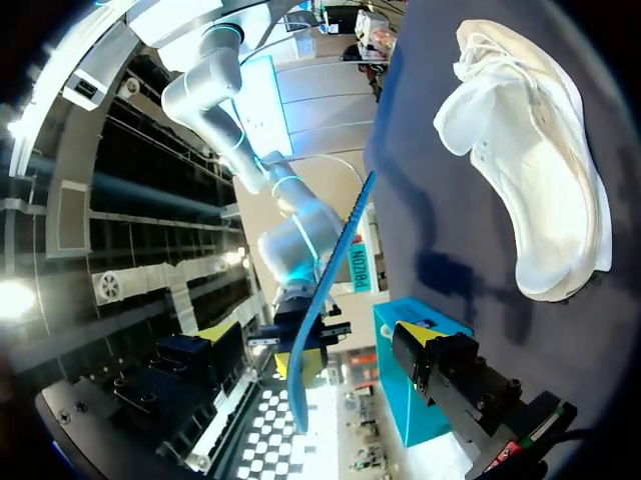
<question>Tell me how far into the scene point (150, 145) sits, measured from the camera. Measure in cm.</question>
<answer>~409.1 cm</answer>
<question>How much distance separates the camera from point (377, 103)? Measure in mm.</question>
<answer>~2085 mm</answer>
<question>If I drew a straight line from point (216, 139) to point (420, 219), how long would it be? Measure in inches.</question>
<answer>~22.0 in</answer>
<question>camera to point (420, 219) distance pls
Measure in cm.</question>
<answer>~50.3 cm</answer>
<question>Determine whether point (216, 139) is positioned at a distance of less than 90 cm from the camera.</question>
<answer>yes</answer>
